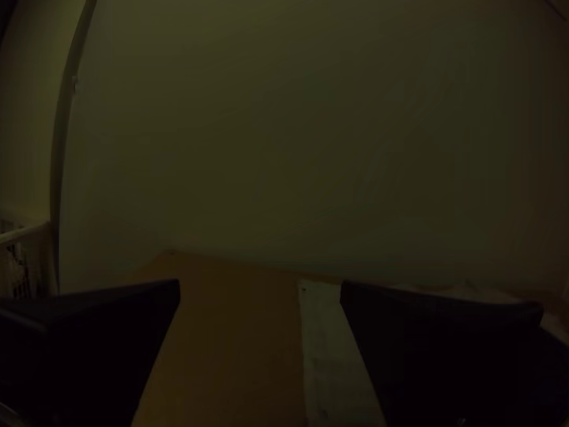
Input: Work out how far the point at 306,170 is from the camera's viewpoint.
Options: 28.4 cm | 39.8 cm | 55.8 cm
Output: 55.8 cm
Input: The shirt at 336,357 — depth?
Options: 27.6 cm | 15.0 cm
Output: 27.6 cm
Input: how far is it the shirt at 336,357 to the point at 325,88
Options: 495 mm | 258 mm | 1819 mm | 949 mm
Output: 495 mm
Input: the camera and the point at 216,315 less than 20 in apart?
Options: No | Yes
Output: Yes
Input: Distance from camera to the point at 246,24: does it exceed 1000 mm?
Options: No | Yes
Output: No
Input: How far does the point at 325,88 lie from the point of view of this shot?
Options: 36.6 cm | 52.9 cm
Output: 52.9 cm
